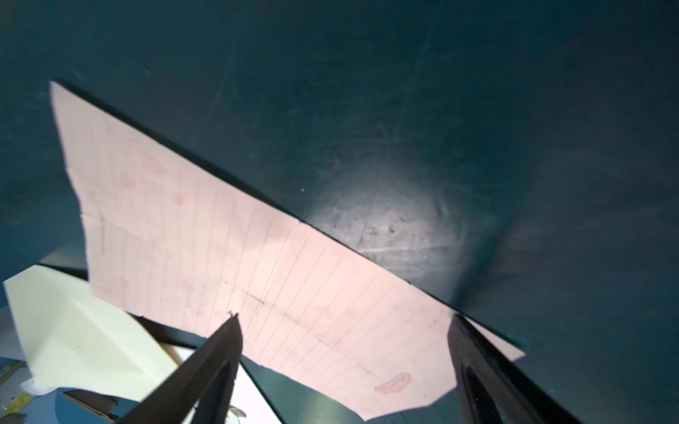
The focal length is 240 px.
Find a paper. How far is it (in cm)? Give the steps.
Location: (194, 253)
Endpoints: (73, 188), (442, 395)
Size in pixels = √((442 − 73)² + (395 − 188)²) = 423 px
Actual size ≈ 22.9 cm
Distance = focal length × actual size / size in pixels = 240 × 22.9 / 423 = 13.0 cm
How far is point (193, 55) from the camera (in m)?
0.073
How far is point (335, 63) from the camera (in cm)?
6.3
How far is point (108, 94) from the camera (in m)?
0.090
